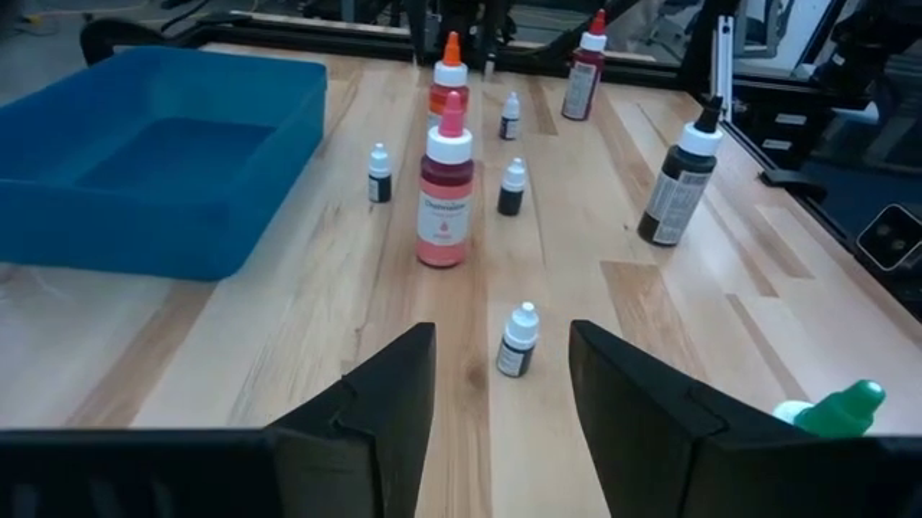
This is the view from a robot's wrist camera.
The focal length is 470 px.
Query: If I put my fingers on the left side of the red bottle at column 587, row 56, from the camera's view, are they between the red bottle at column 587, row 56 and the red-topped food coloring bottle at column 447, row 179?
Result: yes
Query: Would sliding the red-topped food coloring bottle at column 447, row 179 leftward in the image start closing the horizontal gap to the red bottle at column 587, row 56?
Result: no
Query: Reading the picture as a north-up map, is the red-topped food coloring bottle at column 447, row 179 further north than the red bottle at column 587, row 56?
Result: no
